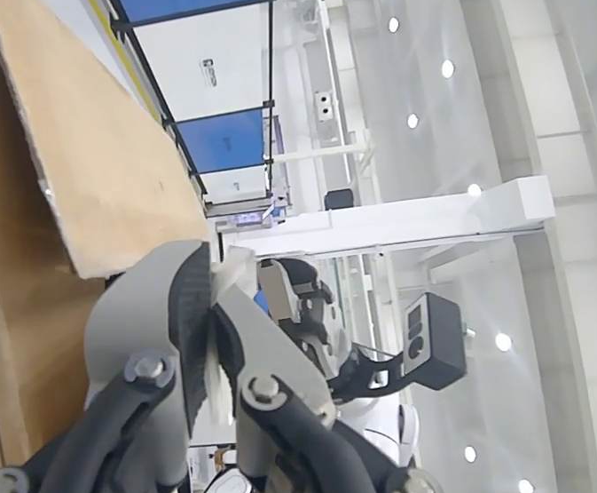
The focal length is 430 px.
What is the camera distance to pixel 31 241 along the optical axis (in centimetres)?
12.7

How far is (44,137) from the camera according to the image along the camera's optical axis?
11.9cm

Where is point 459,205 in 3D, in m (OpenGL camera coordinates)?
(1.929, 0.485, -5.675)

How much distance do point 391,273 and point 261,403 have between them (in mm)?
7503

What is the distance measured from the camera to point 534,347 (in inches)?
223.87

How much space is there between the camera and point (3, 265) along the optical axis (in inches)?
4.46

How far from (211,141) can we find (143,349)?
15.574ft

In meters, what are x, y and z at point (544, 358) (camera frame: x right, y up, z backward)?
(2.965, -1.379, -5.666)

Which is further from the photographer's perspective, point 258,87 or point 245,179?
point 245,179

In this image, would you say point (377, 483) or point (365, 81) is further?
point (365, 81)

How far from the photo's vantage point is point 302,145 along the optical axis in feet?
22.215

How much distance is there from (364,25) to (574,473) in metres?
6.920

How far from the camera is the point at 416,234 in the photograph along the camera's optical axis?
5.796 metres

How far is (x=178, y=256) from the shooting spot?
0.107 metres

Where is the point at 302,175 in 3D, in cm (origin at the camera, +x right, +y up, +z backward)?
(4.7, 111.8, -694.9)

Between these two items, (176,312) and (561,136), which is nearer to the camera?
(176,312)

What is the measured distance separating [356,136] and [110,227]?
24.317 feet

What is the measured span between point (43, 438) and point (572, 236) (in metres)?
5.999

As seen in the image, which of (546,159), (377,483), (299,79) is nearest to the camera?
(377,483)

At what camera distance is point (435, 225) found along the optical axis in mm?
5747

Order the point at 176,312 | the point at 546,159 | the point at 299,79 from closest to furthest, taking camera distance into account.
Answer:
the point at 176,312
the point at 546,159
the point at 299,79

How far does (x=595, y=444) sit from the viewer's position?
496.0 centimetres

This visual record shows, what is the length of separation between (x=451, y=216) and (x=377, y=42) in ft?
11.144
